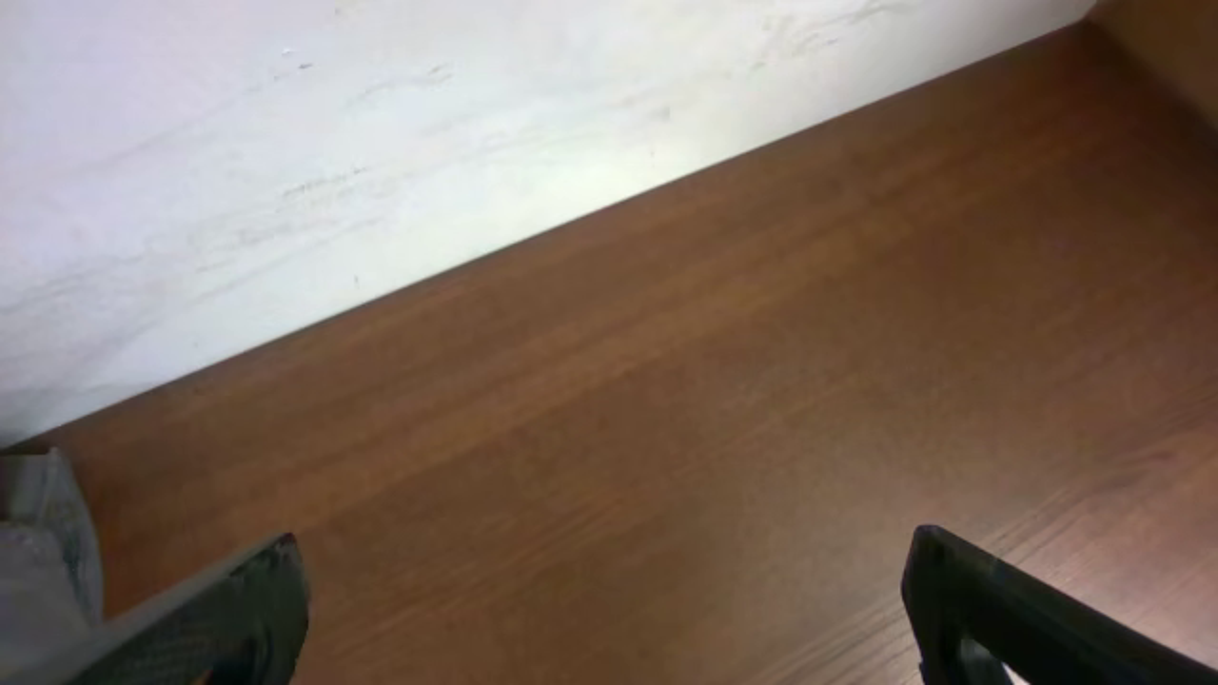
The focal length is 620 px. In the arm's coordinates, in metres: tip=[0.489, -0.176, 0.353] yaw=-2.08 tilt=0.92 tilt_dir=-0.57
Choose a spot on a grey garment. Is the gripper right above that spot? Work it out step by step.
Grey garment: at (48, 539)
Spot straight below the gripper: (563, 629)
Offset right in the picture ≈ -0.299 m
Offset up in the picture ≈ 0.041 m
Picture right, in the arm's axes = (cos(yaw), sin(yaw)) = (cos(-2.08), sin(-2.08)) = (-0.487, -0.873)
Picture up, in the arm's axes = (-sin(yaw), cos(yaw)) = (0.873, -0.487)
Move = offset right × picture right + offset up × picture up = -0.299 × (-0.487, -0.873) + 0.041 × (0.873, -0.487) = (0.181, 0.241) m
New position = tip + move = (0.489, -0.176) + (0.181, 0.241) = (0.670, 0.065) m
Length of the move = √(0.181² + 0.241²) = 0.301 m
Lined up (within 0.02 m)? 0.301 ≥ 0.02, so no
